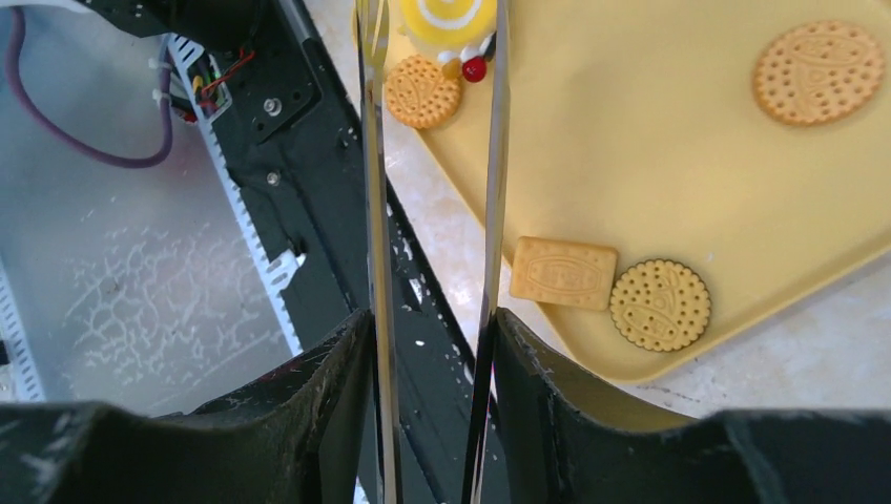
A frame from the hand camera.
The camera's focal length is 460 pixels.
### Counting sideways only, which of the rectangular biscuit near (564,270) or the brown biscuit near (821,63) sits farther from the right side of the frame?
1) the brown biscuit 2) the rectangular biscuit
2)

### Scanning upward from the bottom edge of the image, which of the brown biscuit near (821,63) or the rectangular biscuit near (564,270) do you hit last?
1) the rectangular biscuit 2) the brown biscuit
2)

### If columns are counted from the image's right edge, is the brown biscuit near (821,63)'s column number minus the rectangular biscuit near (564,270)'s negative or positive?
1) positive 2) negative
2)

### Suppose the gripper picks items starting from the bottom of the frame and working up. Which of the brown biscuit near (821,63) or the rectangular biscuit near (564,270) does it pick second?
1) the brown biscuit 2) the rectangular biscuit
1)

